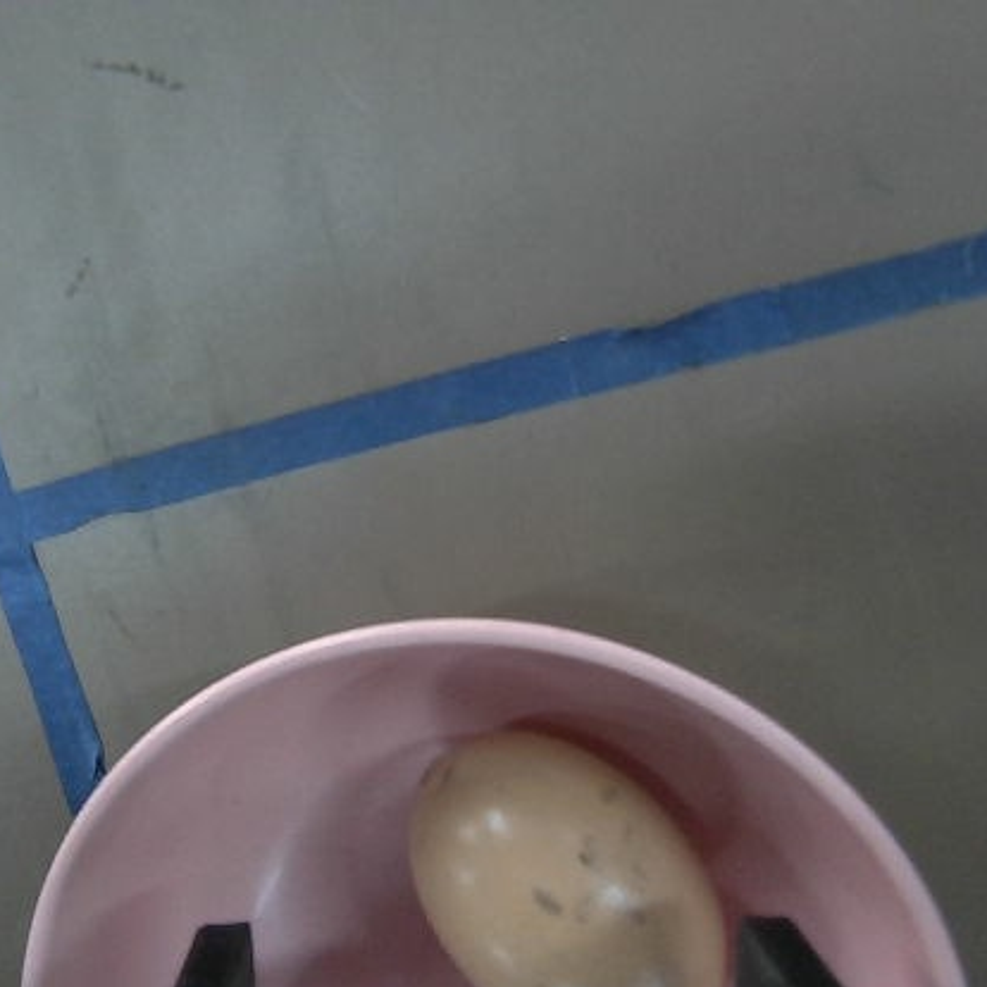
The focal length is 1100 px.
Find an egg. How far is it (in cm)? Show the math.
Pixel: (566, 892)
Edge pixels: (476, 986), (656, 806)
Size in the image = sqrt((656 - 476)^2 + (986 - 806)^2) = 255 px
Real size: about 4.1 cm
Depth = focal length * real size / size in the image = 1100 * 4.1 / 255 = 17.7 cm
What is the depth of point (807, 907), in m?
0.172
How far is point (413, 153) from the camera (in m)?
0.188
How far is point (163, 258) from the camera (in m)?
0.198
